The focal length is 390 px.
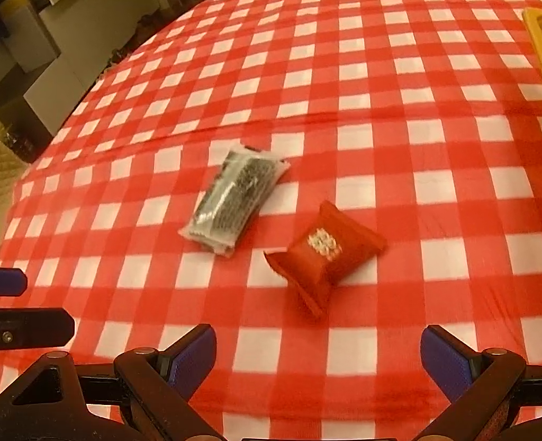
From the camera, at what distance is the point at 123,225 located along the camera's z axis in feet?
1.069

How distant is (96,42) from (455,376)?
2.752 m

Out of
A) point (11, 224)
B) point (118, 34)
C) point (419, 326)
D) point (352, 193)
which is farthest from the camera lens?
point (118, 34)

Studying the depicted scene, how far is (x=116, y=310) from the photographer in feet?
0.898

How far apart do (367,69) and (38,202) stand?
38.3cm

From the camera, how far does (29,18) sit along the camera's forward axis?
5.642 ft

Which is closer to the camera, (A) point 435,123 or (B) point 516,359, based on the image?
(B) point 516,359

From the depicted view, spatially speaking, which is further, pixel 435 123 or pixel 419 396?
pixel 435 123

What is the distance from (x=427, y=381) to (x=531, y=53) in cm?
34.2

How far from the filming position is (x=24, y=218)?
0.394 metres

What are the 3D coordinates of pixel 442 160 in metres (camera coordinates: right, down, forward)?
(0.121, -0.044, 0.262)

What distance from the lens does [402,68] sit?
345mm

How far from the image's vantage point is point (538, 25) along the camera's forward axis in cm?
23.0

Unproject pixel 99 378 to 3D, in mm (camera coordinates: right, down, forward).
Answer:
(-43, 38, 86)

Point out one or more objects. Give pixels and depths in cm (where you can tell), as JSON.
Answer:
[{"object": "red pillow-shaped packet", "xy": [326, 254], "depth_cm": 21.9}, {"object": "grey transparent packet", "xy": [235, 201]}, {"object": "red-and-white checked bench", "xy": [373, 81], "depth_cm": 34.2}]

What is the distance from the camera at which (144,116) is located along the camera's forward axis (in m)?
0.429

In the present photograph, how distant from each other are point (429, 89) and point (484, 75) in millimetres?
59

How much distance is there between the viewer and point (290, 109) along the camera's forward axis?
34.9cm
